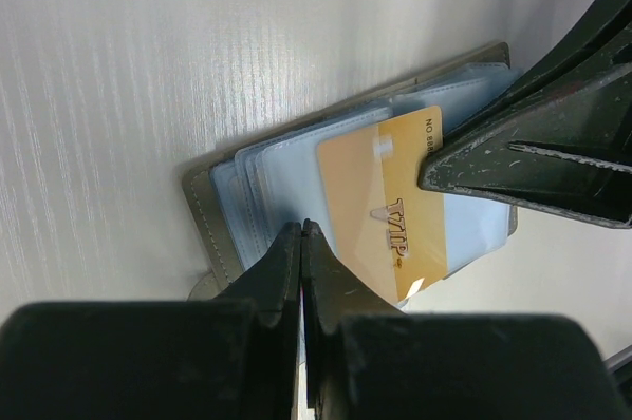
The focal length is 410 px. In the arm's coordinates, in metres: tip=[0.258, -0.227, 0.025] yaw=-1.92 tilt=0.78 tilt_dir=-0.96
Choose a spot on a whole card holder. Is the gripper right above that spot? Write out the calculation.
Whole card holder: at (271, 184)
Going straight down, the gripper lands at: (283, 219)
Offset right in the picture ≈ -0.009 m
Offset up in the picture ≈ 0.019 m
Picture right, in the arm's axes = (cos(yaw), sin(yaw)) = (cos(-1.92), sin(-1.92)) = (-0.342, -0.940)
Picture up, in the arm's axes = (-sin(yaw), cos(yaw)) = (0.940, -0.342)
Move = offset right * picture right + offset up * picture up = -0.009 * (-0.342, -0.940) + 0.019 * (0.940, -0.342) = (0.021, 0.002) m
Target = tip + move = (0.258, -0.227) + (0.021, 0.002) = (0.279, -0.225) m
Distance to move = sqrt(0.021^2 + 0.002^2) = 0.021 m
Lined up (within 0.02 m)? 0.021 >= 0.02, so no
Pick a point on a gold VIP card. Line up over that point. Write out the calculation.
Gold VIP card: at (380, 208)
Going straight down, the gripper lands at: (283, 219)
Offset right in the picture ≈ 0.039 m
Offset up in the picture ≈ 0.001 m
Picture right, in the arm's axes = (cos(yaw), sin(yaw)) = (cos(-1.92), sin(-1.92)) = (-0.342, -0.940)
Picture up, in the arm's axes = (-sin(yaw), cos(yaw)) = (0.940, -0.342)
Move = offset right * picture right + offset up * picture up = 0.039 * (-0.342, -0.940) + 0.001 * (0.940, -0.342) = (-0.012, -0.037) m
Target = tip + move = (0.258, -0.227) + (-0.012, -0.037) = (0.246, -0.264) m
Distance to move = sqrt((-0.012)^2 + (-0.037)^2) = 0.039 m
Lined up before the move (within 0.02 m)? 0.039 >= 0.02, so no
